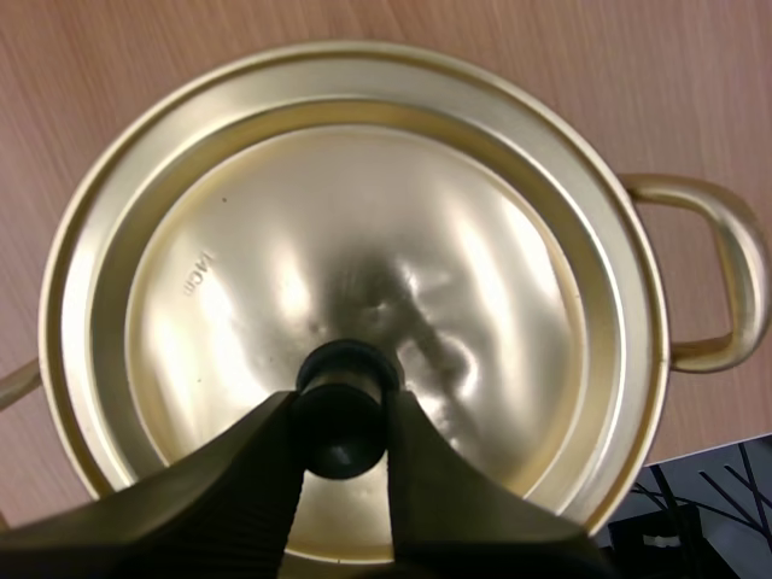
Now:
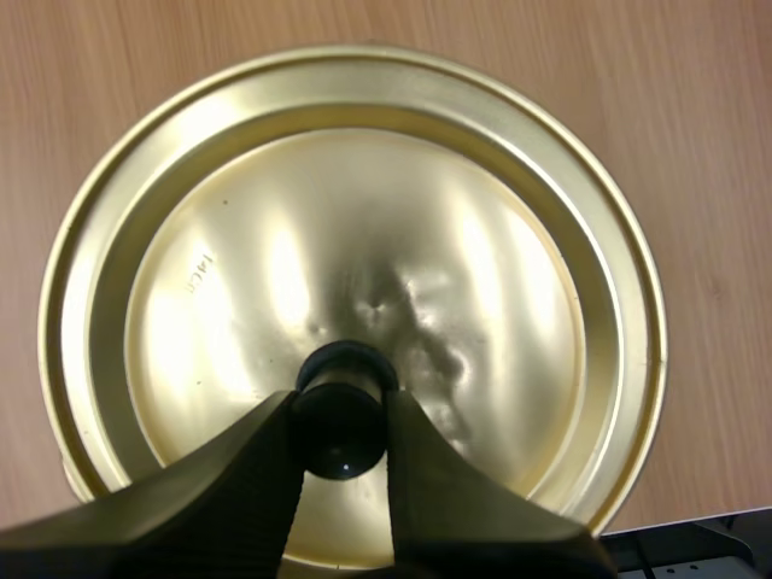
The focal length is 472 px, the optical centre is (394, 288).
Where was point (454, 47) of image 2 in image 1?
out of view
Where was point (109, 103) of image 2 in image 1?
out of view
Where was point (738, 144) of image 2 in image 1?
out of view
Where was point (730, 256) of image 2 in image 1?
out of view
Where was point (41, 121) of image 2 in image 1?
out of view
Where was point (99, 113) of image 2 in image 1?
out of view
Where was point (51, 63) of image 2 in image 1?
out of view
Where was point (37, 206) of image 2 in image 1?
out of view
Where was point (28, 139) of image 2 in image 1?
out of view
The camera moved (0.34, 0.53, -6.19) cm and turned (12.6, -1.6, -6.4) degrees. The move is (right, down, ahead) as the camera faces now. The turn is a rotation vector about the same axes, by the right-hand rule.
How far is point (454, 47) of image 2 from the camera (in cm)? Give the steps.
Match in image 1: out of view, so can't triangulate
Depth by eye: about 25.5 cm
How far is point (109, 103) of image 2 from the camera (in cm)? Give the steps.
Match in image 1: out of view, so can't triangulate
Depth by eye: about 26.6 cm
